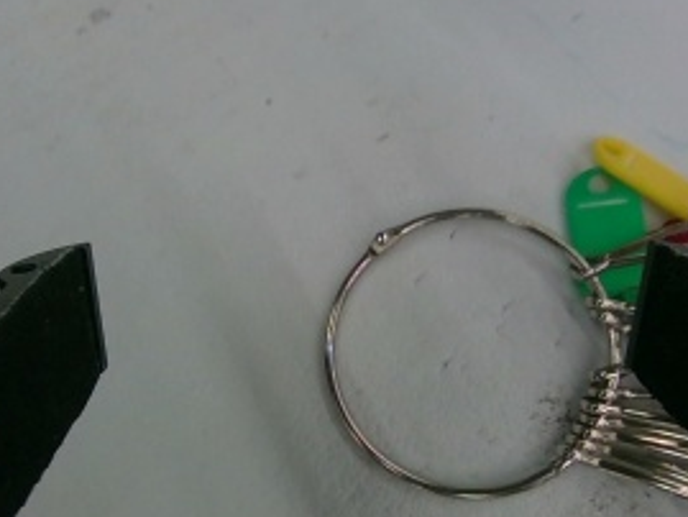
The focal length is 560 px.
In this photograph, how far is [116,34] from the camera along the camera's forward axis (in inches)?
8.29

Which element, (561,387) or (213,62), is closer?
(561,387)

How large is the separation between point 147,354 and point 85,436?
0.100 feet

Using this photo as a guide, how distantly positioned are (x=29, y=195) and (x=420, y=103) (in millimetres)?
145

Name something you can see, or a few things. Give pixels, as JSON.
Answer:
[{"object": "large metal key ring", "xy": [400, 428]}]

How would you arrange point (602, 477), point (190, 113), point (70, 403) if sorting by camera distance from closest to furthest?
point (70, 403) → point (602, 477) → point (190, 113)

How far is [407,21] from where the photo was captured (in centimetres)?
21.0

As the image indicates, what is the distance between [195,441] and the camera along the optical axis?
168mm

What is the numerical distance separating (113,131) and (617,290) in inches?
6.99

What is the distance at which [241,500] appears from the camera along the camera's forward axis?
16.3 cm

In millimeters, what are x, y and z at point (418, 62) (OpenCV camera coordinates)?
(27, -72, 204)

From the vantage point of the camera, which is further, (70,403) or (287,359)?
(287,359)

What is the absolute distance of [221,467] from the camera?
0.166 metres

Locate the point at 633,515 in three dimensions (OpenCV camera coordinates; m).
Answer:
(0.080, 0.071, 0.162)

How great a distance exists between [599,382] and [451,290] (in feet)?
0.161

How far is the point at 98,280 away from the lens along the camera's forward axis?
0.183 m

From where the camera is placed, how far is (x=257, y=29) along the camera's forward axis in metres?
0.210

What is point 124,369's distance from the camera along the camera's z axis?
6.85 inches
